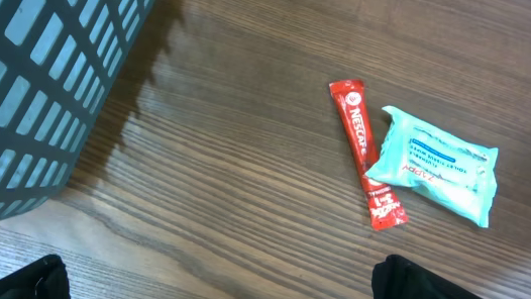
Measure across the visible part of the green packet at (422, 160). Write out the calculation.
True size ≈ 11.2 cm
Opposite edges: (383, 145), (494, 190)
Size in pixels = √((494 − 383)² + (190 − 145)²) = 120 px
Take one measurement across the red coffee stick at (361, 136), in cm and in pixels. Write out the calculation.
True size ≈ 15.4 cm
Opposite edges: (343, 81), (391, 227)
Size in pixels = √((391 − 343)² + (227 − 81)²) = 154 px
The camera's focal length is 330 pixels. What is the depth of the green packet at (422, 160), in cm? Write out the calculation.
Distance = focal length × true size ÷ size in pixels = 330 × 11.2 ÷ 120 = 30.8 cm
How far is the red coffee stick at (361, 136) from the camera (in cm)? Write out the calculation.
Distance = focal length × true size ÷ size in pixels = 330 × 15.4 ÷ 154 = 33.0 cm
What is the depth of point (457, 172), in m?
0.307
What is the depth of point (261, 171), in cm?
32.7
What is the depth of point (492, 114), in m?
0.350
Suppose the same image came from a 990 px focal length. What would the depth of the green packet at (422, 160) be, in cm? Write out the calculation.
Distance = focal length × true size ÷ size in pixels = 990 × 11.2 ÷ 120 = 92.4 cm
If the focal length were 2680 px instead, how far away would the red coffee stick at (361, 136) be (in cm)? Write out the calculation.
Distance = focal length × true size ÷ size in pixels = 2680 × 15.4 ÷ 154 = 268.0 cm
